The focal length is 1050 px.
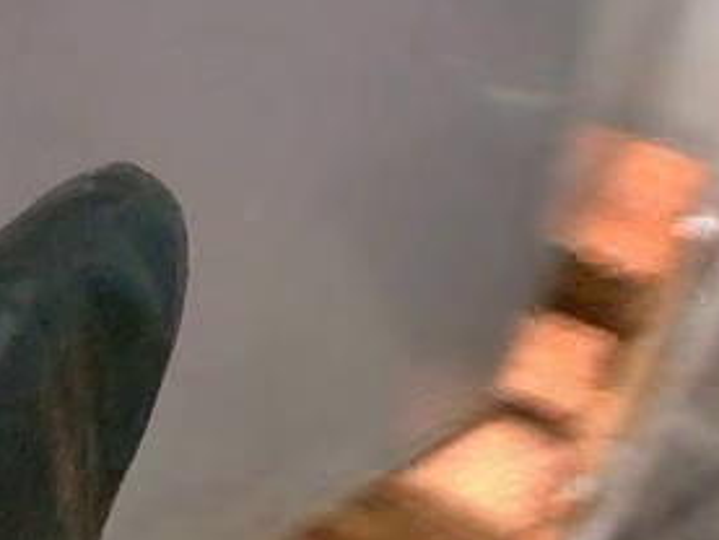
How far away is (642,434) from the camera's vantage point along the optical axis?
851 mm

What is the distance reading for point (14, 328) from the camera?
2.79 inches

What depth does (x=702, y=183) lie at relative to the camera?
3.473ft

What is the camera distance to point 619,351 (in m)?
0.964

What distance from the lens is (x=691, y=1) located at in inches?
37.33

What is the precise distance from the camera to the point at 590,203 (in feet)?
3.134

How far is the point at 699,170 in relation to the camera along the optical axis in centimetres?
99.7

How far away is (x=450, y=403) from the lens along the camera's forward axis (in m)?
0.790

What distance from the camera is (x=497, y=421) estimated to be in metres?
0.814

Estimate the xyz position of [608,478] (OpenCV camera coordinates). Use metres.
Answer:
(0.208, 0.173, 0.882)
